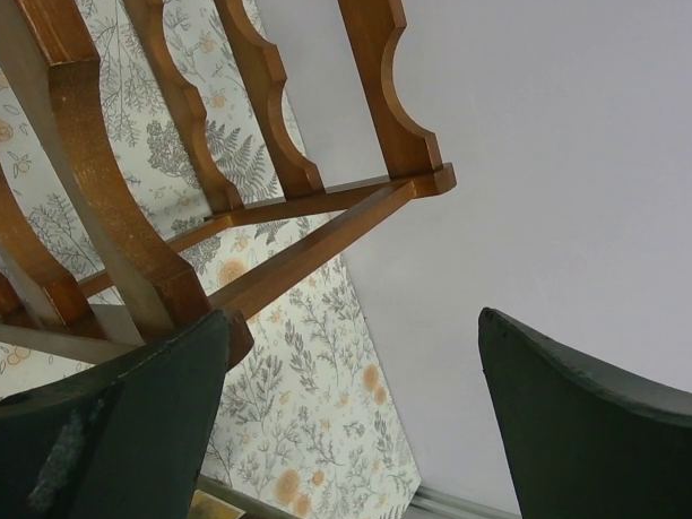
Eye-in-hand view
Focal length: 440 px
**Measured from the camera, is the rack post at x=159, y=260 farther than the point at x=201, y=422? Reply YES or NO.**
YES

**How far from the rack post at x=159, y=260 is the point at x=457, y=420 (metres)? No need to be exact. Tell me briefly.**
Close to 0.61 meters.

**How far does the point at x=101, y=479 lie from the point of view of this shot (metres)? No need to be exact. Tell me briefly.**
The camera is 0.08 meters from the point at x=101, y=479.

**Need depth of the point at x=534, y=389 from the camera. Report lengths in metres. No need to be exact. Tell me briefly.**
About 0.10 meters.

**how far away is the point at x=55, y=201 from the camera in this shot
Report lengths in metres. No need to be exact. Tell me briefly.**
It's roughly 0.36 meters from the lens.

